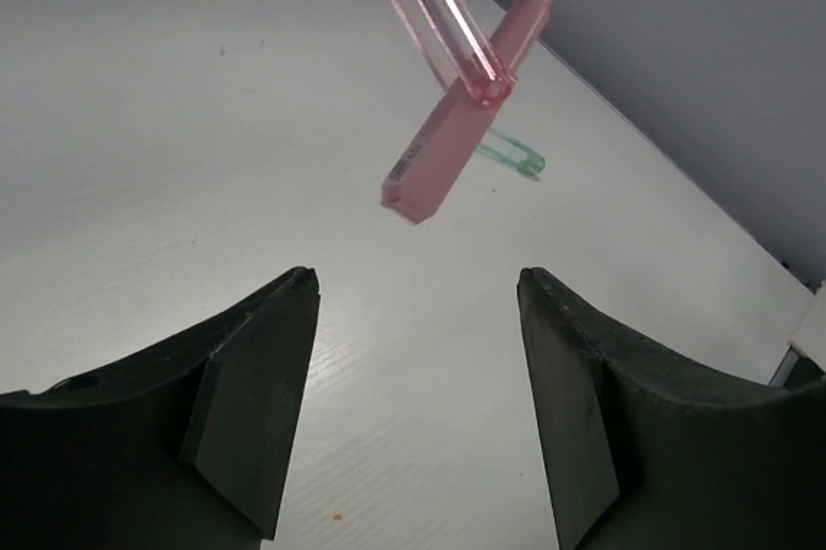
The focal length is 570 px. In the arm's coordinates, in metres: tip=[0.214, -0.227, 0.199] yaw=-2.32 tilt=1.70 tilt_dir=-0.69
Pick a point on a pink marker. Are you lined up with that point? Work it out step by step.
Pink marker: at (416, 186)
Spot straight below the gripper: (271, 516)
Gap right in the image: about -0.008 m, after correcting for the viewing angle (in raw pixels, the point is right of the landing spot)
Gap up in the image: about 0.012 m
Image right, in the arm's axes = (cos(yaw), sin(yaw)) = (cos(-2.32), sin(-2.32)) = (-0.681, -0.732)
Image up, in the arm's axes = (-sin(yaw), cos(yaw)) = (0.732, -0.681)
Move = gap right * image right + gap up * image up = -0.008 * (-0.681, -0.732) + 0.012 * (0.732, -0.681) = (0.014, -0.002) m
New position = tip + move = (0.214, -0.227) + (0.014, -0.002) = (0.228, -0.229) m
Distance to move = sqrt(0.014^2 + (-0.002)^2) = 0.014 m
Lined up (within 0.02 m)? 0.014 < 0.02, so yes
